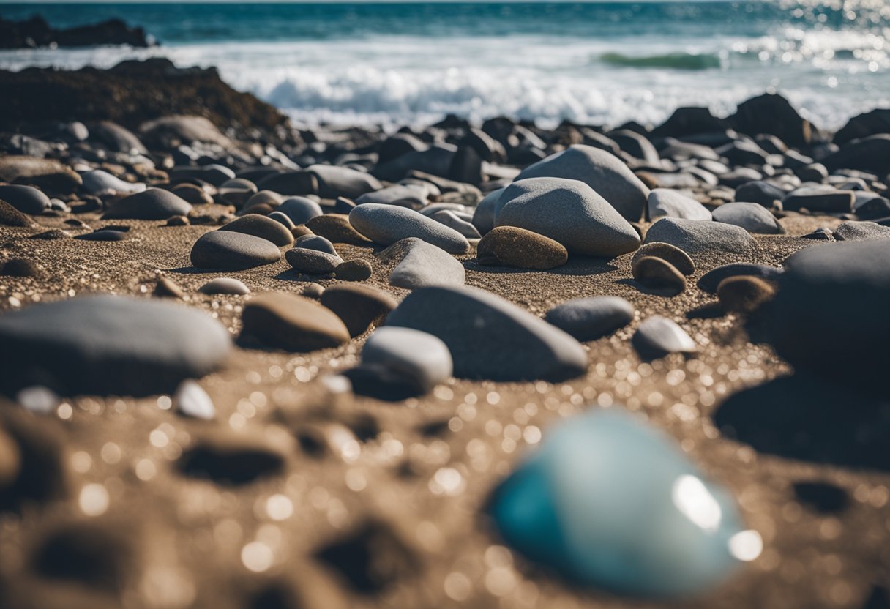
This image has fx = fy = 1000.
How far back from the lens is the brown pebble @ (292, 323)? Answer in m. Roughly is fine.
0.48 metres
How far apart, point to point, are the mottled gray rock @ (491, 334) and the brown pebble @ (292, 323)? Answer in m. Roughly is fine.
0.10 metres
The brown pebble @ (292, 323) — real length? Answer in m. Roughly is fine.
0.05 metres
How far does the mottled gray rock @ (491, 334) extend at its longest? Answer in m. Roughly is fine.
0.09 metres
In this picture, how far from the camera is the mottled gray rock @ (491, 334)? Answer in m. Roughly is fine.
0.46 metres
